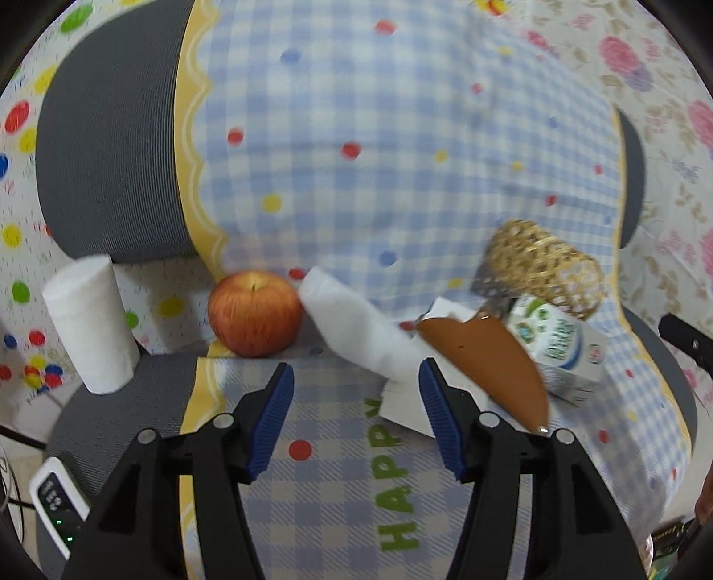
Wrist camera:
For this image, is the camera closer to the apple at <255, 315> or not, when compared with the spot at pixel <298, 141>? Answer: no
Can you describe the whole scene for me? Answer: A dark two-fingered gripper reaches toward a grey chair draped with a patterned cloth. Several small items rest on the seat, and there is brightly patterned fabric in the background on both sides.
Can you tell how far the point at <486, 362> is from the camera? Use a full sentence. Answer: Looking through the camera, the point at <486, 362> is about 20.1cm away.
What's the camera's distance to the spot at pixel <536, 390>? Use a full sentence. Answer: Relative to the camera, the spot at pixel <536, 390> sits at a depth of 17.5cm.
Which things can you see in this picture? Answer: There is an apple, a white cylinder, a crumpled white item, a brown rounded object, a small white box, a woven item, a white device with a dark display, a cloth-covered chair and a dark two-fingered gripper.
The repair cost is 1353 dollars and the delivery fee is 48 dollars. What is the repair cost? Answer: 1353 dollars
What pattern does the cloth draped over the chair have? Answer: It has a blue and white checked pattern with scattered colored dots.
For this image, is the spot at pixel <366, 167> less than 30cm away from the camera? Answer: yes
